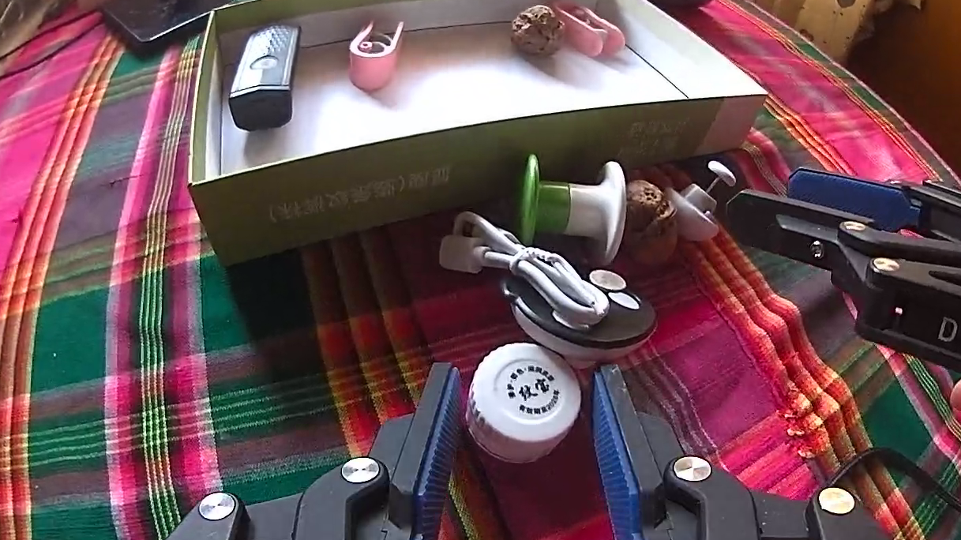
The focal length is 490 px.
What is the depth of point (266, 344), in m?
0.13
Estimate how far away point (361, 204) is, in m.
0.15
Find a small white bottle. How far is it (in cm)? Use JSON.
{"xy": [522, 404], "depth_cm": 11.1}
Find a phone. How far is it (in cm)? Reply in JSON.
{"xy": [165, 13], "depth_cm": 23.4}
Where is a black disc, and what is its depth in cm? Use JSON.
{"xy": [587, 317], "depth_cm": 11.8}
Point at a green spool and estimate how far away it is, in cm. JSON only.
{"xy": [572, 203], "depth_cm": 15.1}
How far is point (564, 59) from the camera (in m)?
0.26
